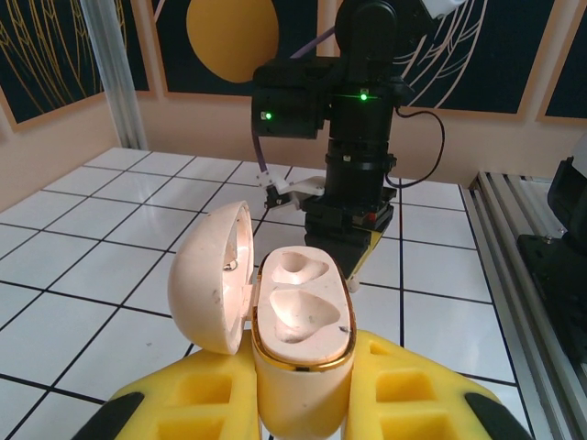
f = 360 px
does the camera sit more than 93 centimeters from the surface at [282, 36]
(a) No (b) Yes
(a)
Would the surface at [46, 16] be more than 100 centimeters from the camera in this shot?
(a) No (b) Yes
(a)
I need to know: is the surface at [423, 44] over 30 centimeters from the camera?
(a) No (b) Yes
(b)
